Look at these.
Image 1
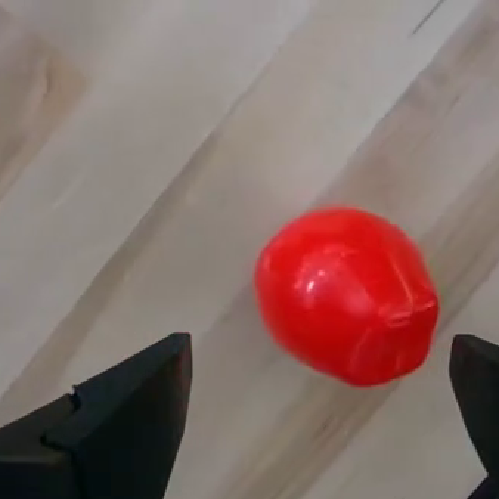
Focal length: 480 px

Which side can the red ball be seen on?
right

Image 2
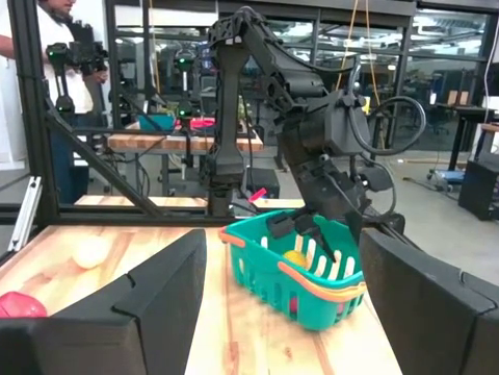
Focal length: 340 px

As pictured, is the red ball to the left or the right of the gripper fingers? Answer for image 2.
left

